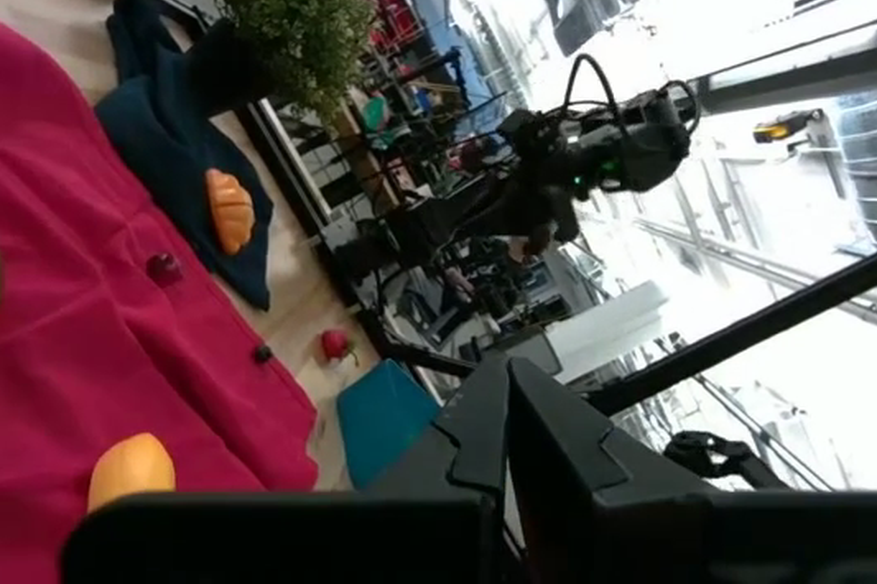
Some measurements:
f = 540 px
Is the gripper's left side, from the camera's view, the side facing the smooth brown egg-shaped toy fruit seen at (135, 466)?
yes

To centre the smooth brown egg-shaped toy fruit seen at (135, 466) in the photo, should the camera be panned left or right?
left

